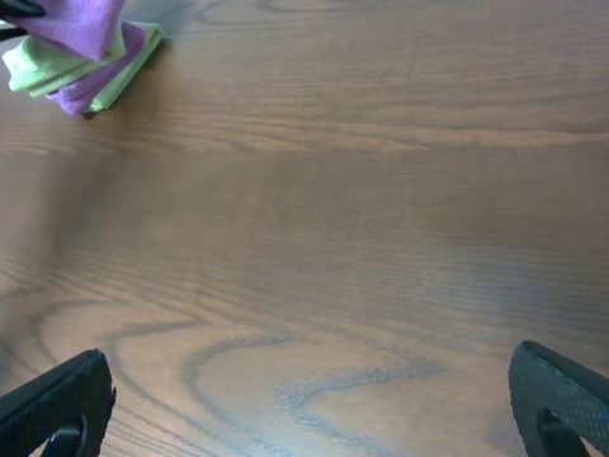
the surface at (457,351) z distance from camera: 28 centimeters
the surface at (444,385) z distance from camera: 27 centimeters
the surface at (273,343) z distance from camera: 32 centimeters
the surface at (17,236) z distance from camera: 51 centimeters
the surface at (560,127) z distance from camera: 32 centimeters
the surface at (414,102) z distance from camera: 38 centimeters
